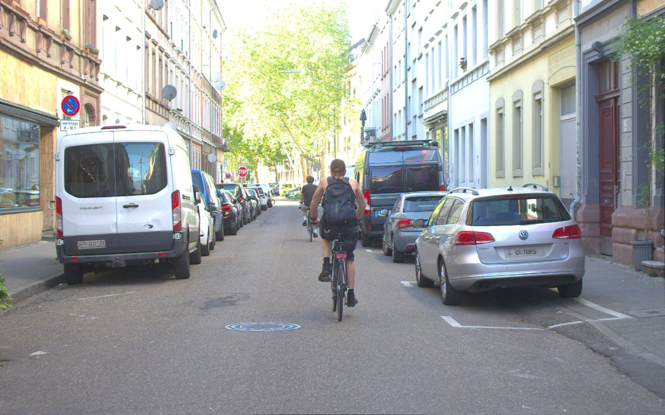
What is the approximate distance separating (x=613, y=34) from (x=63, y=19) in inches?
592

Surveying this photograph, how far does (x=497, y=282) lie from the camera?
14596mm

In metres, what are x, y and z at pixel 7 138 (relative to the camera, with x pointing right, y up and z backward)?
(-6.67, 1.34, -24.48)

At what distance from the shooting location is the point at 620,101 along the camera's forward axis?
22.4m

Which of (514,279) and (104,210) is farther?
(104,210)

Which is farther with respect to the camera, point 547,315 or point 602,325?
point 547,315

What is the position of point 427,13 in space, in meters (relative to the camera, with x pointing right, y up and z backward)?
(4.53, 8.75, -55.02)

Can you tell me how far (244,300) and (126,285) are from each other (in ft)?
12.8

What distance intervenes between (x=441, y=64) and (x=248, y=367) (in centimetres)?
4070

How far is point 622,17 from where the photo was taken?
21103 millimetres

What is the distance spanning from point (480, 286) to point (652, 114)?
6.56 meters

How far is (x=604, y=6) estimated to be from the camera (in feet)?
72.9

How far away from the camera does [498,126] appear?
1368 inches

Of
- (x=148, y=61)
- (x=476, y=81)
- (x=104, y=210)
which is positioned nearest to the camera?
(x=104, y=210)

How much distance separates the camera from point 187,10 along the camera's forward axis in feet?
203

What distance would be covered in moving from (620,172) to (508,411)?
14.8 meters

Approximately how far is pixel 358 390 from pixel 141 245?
10.3 meters

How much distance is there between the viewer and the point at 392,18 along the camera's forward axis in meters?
77.6

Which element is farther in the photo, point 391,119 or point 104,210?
point 391,119

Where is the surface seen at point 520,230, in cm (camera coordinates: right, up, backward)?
(231, -33, -1442)

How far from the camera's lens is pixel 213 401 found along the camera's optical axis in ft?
27.1

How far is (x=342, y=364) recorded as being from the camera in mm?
9952

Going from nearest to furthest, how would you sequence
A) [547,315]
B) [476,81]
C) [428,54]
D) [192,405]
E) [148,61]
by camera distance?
[192,405]
[547,315]
[476,81]
[148,61]
[428,54]
